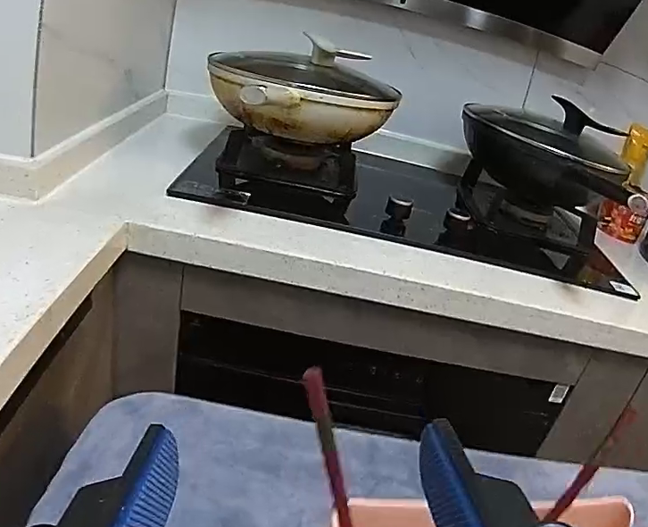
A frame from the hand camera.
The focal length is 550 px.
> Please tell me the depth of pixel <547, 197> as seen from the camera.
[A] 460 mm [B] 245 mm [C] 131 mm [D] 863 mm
D
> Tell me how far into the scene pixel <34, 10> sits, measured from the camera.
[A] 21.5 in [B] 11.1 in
A
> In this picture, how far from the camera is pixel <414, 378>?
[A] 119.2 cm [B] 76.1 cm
B
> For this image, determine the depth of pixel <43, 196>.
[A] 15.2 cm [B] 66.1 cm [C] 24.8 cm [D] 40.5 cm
B
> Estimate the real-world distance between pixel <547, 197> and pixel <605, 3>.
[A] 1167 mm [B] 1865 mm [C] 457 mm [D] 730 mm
C
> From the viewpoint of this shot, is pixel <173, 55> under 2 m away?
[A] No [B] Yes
B
